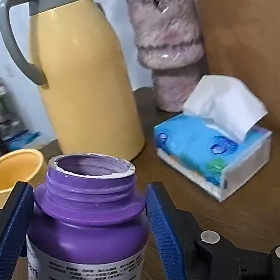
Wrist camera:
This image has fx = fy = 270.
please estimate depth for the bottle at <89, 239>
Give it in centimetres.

10.6

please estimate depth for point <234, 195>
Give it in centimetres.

31.3

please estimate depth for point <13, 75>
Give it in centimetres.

142.4

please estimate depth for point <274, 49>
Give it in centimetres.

34.6

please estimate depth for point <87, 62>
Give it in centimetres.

32.1

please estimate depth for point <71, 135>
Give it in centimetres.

37.2

